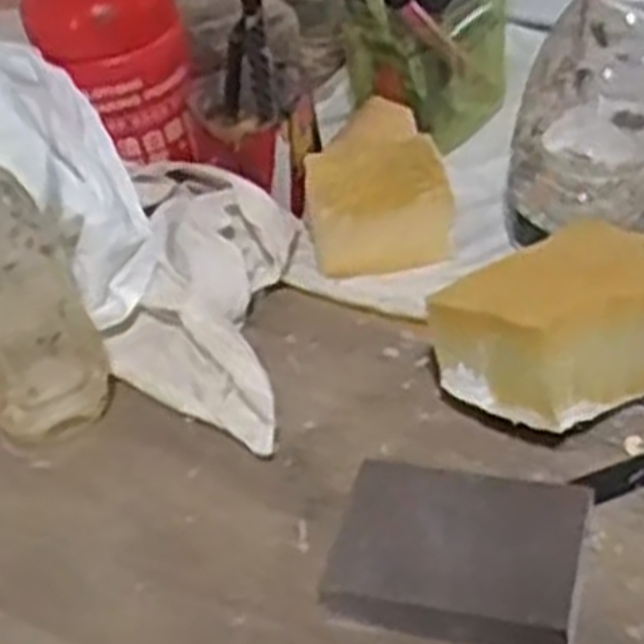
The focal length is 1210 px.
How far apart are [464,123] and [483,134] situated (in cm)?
1.5

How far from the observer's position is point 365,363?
59.0 centimetres

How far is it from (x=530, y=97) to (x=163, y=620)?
316mm

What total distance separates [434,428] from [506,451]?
0.116 ft

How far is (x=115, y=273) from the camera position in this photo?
600 mm

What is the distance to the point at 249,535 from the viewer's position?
0.525 meters

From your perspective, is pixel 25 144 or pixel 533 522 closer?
pixel 533 522

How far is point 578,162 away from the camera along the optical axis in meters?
0.589

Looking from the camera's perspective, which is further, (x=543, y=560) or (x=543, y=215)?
(x=543, y=215)

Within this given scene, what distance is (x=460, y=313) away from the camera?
0.515 meters

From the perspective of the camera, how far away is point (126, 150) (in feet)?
2.195

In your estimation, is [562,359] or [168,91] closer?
[562,359]

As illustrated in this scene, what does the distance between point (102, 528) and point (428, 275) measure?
22.0 centimetres

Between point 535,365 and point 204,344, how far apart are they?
0.174m

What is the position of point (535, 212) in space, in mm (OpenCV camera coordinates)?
(110, -57, 626)

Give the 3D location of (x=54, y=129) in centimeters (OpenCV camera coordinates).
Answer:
(-13.5, -9.7, 62.4)

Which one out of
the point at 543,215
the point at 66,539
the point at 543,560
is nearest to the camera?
the point at 543,560

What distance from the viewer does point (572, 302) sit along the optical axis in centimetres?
51.4

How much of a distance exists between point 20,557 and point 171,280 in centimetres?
16.3

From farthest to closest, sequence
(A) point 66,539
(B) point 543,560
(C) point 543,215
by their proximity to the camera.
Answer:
(C) point 543,215
(A) point 66,539
(B) point 543,560

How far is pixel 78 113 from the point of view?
626mm

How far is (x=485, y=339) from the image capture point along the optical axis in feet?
1.690

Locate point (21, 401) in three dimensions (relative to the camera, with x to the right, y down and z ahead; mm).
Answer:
(-137, 36, 556)
